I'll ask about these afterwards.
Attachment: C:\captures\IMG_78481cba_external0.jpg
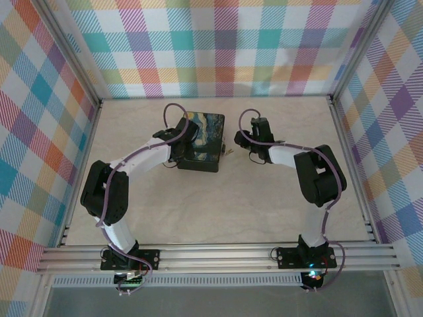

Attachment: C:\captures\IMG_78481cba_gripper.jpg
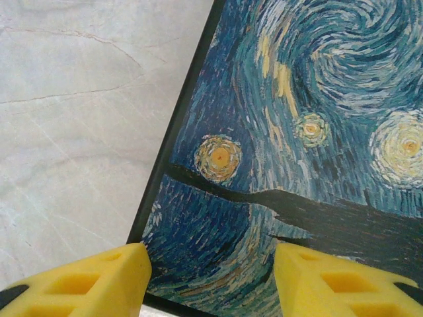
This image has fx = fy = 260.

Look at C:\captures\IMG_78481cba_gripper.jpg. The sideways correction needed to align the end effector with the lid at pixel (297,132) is 3.4cm right.
